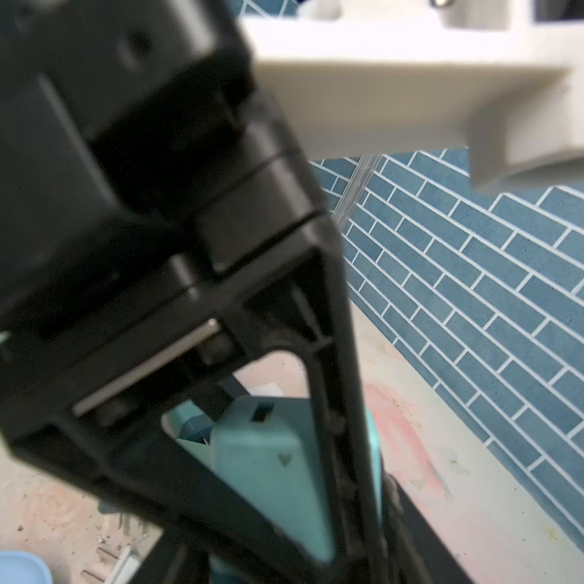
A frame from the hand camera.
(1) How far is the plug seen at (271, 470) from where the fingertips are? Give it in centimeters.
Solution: 2.8 cm.
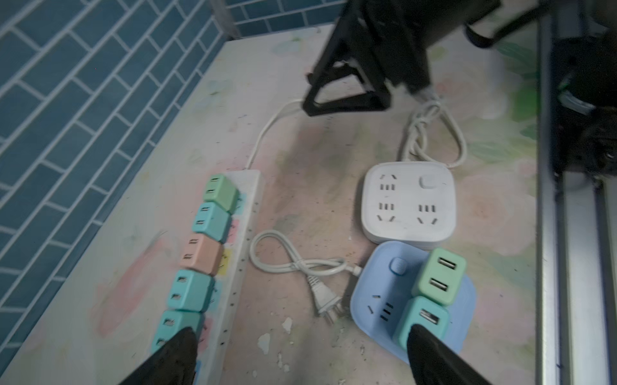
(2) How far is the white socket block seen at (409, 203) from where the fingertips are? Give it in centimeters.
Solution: 21.3 cm.
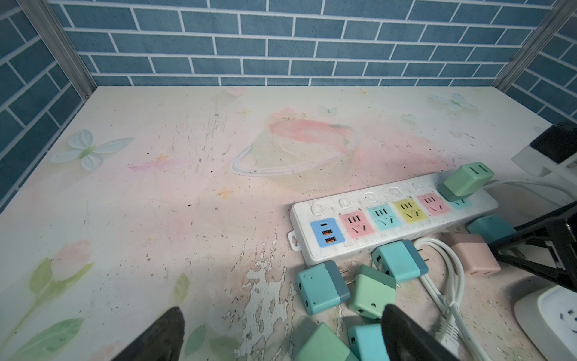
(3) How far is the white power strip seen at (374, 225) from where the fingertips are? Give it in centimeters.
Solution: 21.2 cm.
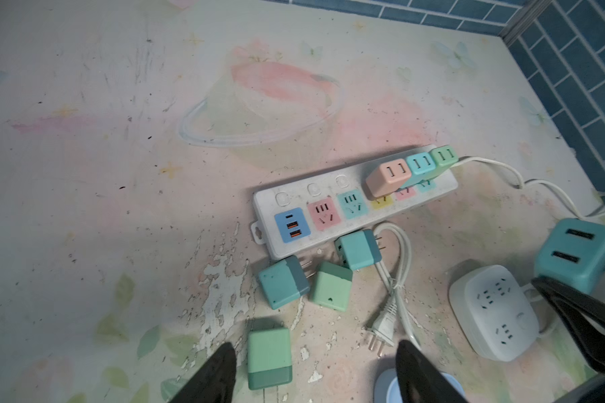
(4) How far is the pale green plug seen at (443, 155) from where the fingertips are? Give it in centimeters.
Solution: 29.7 cm.
